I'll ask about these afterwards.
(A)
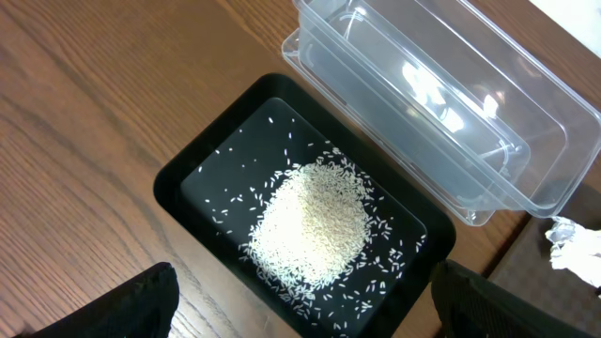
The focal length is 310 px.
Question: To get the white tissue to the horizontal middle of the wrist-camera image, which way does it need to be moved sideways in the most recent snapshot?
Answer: left

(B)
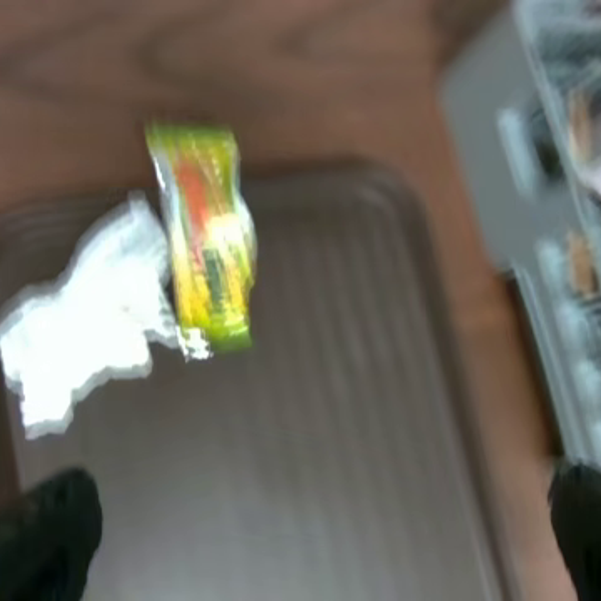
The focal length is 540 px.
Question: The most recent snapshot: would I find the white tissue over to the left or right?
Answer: left

